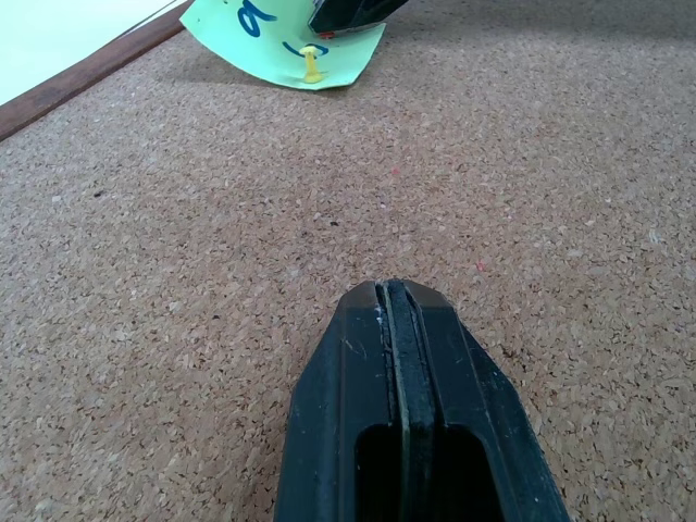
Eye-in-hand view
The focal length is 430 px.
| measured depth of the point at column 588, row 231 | 122 mm. |
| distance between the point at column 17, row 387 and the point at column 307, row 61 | 151 mm. |
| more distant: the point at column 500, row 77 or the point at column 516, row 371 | The point at column 500, row 77. |
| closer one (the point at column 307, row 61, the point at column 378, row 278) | The point at column 378, row 278. |
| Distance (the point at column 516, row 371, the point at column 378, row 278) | 40 mm. |
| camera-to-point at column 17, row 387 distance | 98 mm. |
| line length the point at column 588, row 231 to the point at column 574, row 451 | 64 mm. |
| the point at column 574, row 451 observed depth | 85 mm. |
